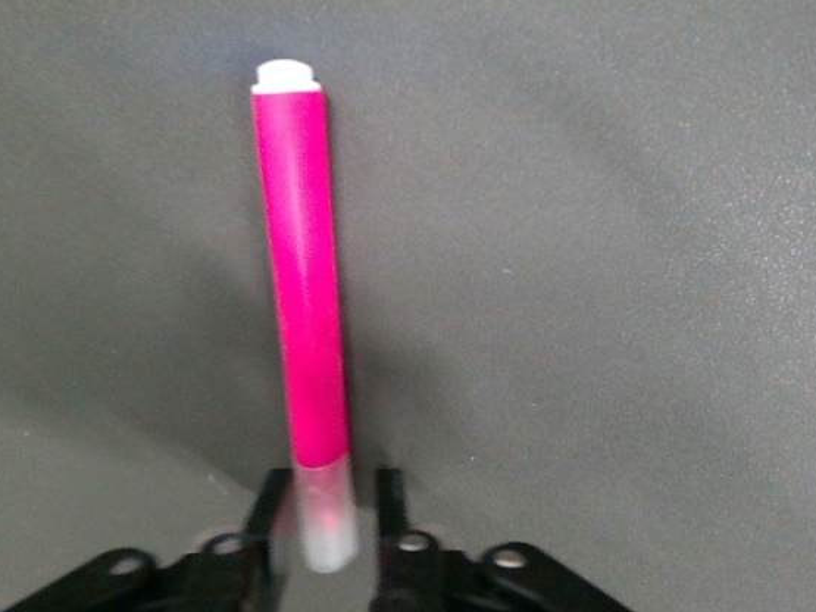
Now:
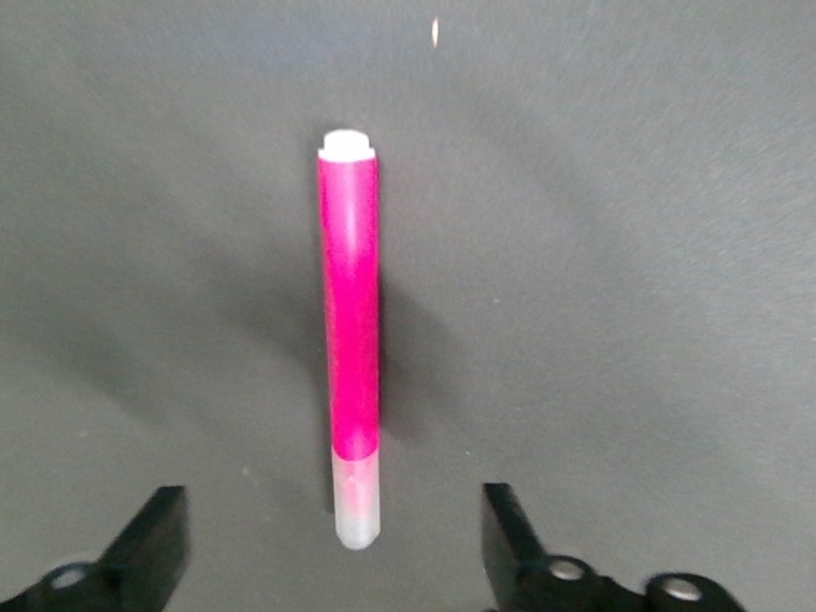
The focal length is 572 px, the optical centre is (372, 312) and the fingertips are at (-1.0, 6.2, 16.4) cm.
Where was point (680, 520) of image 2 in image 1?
[730, 541]
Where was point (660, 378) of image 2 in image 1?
[709, 368]
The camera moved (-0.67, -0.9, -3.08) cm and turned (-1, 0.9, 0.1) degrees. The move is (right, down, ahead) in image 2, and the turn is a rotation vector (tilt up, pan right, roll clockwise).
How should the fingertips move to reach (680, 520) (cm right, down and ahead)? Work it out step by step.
Match in image 1: (730, 541)
Lens distortion: small
Without the rotation = (730, 541) rotated by (1, -0.9, -0.1) degrees = (716, 527)
Parallax in x = 716 − 680 = 36 px
Pixels from centre = 716 − 372 = 344 px
Depth = (focal length × move right − pixels from centre × move ahead) / parallax = (572 × (-0.67) − 344 × (-3.08)) / 36 = (-383.24 − (-1059.52)) / 36 = 676.28 / 36 = 18.8 cm
Right of the camera = (x − centre x) × depth / focal length = (680 − 372) × 18.8 / 572 = 10.1 cm
Down from the camera = (y − centre y) × depth / focal length = (520 − 312) × 18.8 / 572 = 6.8 cm
From the fingertips = (right, down, depth) − fingertips = (10.1, 6.8, 18.8) − (-1.0, 6.2, 16.4) = (11.1, 0.6, 2.4) cm
If I closed now, would that point be between the fingertips? no
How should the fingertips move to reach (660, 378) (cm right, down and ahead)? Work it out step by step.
Match in image 1: (709, 368)
Lens distortion: small
Without the rotation = (709, 368) rotated by (1, -0.9, -0.1) degrees = (697, 357)
Parallax in x = 697 − 660 = 37 px
Pixels from centre = 697 − 372 = 325 px
Depth = (focal length × move right − pixels from centre × move ahead) / parallax = (572 × (-0.67) − 325 × (-3.08)) / 37 = (-383.24 − (-1001)) / 37 = 617.76 / 37 = 16.7 cm
Right of the camera = (x − centre x) × depth / focal length = (660 − 372) × 16.7 / 572 = 8.4 cm
Down from the camera = (y − centre y) × depth / focal length = (378 − 312) × 16.7 / 572 = 1.9 cm
From the fingertips = (right, down, depth) − fingertips = (8.4, 1.9, 16.7) − (-1.0, 6.2, 16.4) = (9.4, -4.3, 0.3) cm
If I closed now, would that point be between the fingertips? no
